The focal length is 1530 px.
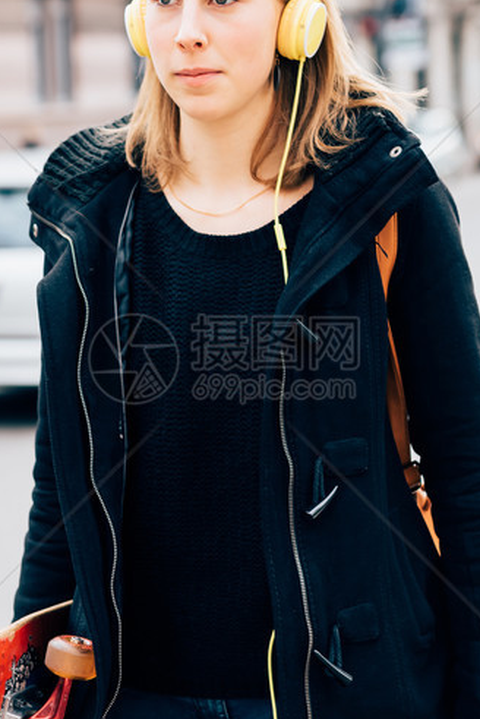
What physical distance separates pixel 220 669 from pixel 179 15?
86 centimetres

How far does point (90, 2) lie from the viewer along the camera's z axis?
29.9m

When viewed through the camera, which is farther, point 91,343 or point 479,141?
point 479,141

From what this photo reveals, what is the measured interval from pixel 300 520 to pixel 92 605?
308 millimetres

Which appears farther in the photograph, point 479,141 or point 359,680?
point 479,141

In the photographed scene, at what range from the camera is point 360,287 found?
196 centimetres

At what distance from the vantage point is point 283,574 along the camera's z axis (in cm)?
192

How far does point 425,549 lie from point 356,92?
64 centimetres

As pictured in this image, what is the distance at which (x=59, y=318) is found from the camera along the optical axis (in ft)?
6.73

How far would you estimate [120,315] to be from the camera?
6.69 feet

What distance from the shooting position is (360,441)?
6.39 feet

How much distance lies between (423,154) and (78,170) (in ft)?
1.60

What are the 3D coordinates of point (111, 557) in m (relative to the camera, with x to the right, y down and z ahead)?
(-0.17, 0.26, 2.02)

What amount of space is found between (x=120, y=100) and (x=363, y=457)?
29696mm

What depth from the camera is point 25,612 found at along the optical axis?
88.0 inches

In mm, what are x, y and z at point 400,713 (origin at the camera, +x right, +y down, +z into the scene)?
(206, 456, 1967)

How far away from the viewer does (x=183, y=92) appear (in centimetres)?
201

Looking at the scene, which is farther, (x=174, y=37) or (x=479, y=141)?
(x=479, y=141)

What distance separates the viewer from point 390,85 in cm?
228

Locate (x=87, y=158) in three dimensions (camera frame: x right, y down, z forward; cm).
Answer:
(-22, -28, 217)

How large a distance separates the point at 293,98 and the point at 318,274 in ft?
1.00
